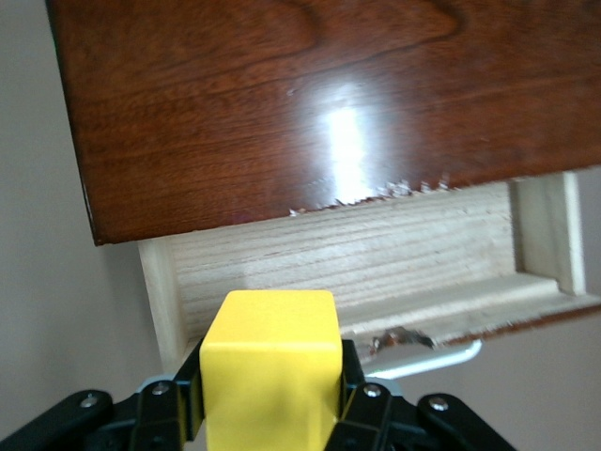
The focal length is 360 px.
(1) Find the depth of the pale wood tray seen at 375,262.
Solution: 31 cm
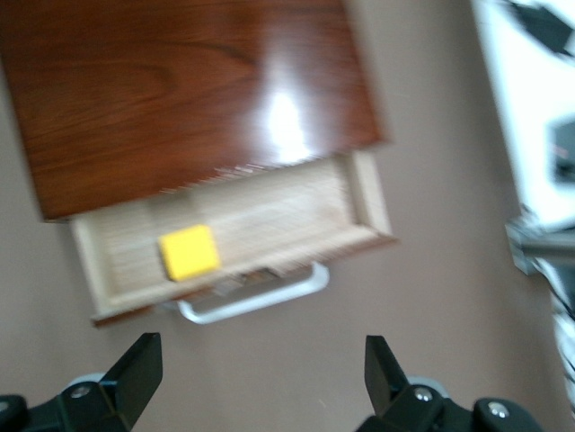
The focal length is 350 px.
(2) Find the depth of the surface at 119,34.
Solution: 32 cm
